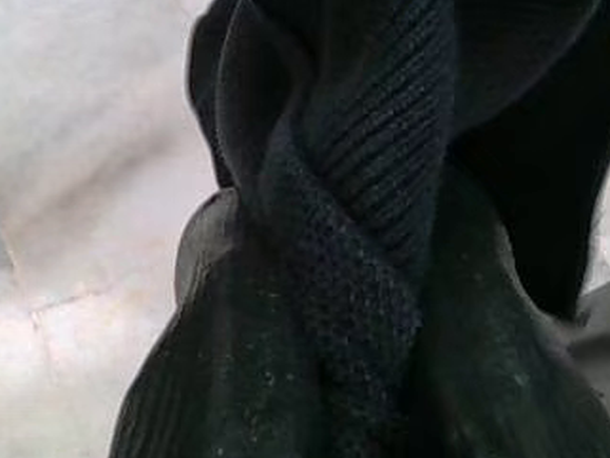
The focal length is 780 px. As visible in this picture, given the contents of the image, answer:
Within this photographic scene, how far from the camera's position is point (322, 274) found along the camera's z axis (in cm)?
6.1

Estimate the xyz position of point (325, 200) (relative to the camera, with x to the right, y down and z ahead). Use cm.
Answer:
(0.2, -0.2, 6.1)

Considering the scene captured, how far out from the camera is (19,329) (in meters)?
0.82

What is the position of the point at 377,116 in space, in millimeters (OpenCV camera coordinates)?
(6, -9, 60)

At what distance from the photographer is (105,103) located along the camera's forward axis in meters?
0.93

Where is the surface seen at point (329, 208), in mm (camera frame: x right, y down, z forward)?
(2, -2, 60)

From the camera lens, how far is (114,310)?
84.1 cm

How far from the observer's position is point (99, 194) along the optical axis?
88.8 centimetres

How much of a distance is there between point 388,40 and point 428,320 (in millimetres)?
22

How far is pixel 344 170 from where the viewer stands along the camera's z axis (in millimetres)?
61

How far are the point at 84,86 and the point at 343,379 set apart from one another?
37.00 inches

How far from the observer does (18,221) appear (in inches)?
33.96

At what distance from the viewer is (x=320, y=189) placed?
0.201 ft

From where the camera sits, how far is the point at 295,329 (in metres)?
0.06

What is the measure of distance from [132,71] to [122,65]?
0.01 meters

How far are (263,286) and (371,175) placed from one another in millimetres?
13
